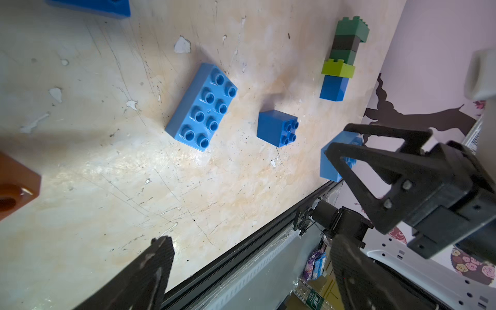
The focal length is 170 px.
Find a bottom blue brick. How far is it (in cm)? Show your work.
Location: (334, 84)
Opposite edges: (322, 85), (345, 91)
Apparent size = √((345 − 322)² + (91 − 85)²) = 24 px
Physical size ≈ 4.0 cm
Distance from the camera = focal length × physical size / apparent size = 170 × 4.0 / 24 = 28.3 cm
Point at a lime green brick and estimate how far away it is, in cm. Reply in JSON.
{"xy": [334, 68], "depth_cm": 28.1}
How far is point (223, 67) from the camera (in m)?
0.163
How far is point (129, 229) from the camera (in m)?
0.152
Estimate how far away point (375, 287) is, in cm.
6.4
